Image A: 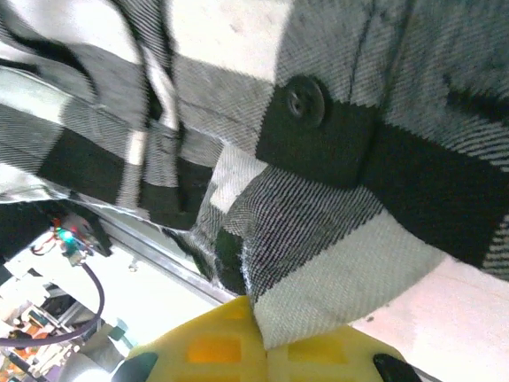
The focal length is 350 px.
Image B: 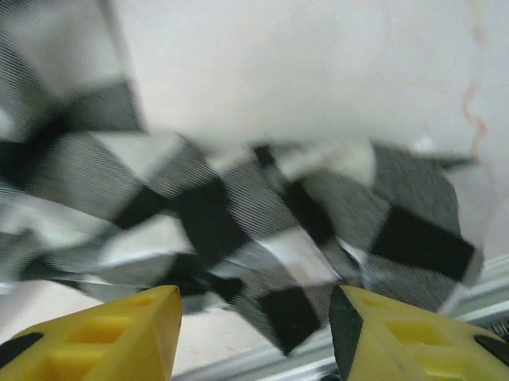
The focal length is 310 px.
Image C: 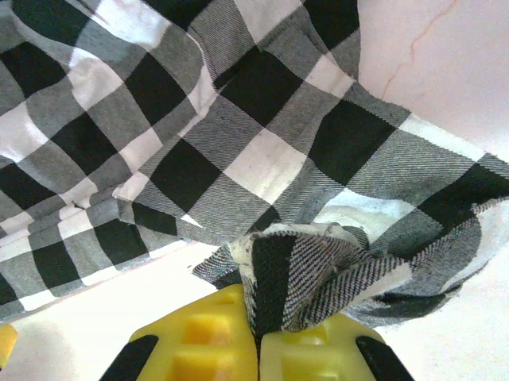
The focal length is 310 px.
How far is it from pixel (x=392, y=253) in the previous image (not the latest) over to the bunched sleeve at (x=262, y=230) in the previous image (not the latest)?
Approximately 51 millimetres

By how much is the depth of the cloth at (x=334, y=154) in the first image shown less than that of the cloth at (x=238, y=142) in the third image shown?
121 millimetres

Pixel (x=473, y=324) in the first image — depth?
Approximately 139 millimetres

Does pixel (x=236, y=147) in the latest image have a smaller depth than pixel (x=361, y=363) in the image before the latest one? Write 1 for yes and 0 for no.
0

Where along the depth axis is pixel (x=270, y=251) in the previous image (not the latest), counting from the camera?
Approximately 128 millimetres

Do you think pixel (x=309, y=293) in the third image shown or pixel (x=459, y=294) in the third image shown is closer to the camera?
Pixel (x=309, y=293) in the third image shown

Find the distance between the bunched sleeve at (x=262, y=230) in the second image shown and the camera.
Approximately 125 millimetres

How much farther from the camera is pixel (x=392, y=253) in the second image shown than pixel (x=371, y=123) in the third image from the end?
44 millimetres

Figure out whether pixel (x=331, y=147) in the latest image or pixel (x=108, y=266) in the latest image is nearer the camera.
Pixel (x=331, y=147) in the latest image

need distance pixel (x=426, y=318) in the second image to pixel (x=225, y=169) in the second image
Approximately 86 millimetres

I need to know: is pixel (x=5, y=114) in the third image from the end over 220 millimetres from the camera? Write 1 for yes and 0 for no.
0

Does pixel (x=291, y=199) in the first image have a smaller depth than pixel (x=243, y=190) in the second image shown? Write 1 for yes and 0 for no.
1

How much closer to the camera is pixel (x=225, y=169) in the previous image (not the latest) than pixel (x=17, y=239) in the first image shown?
214 millimetres

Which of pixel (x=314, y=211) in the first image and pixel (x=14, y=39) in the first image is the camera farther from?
Pixel (x=14, y=39) in the first image

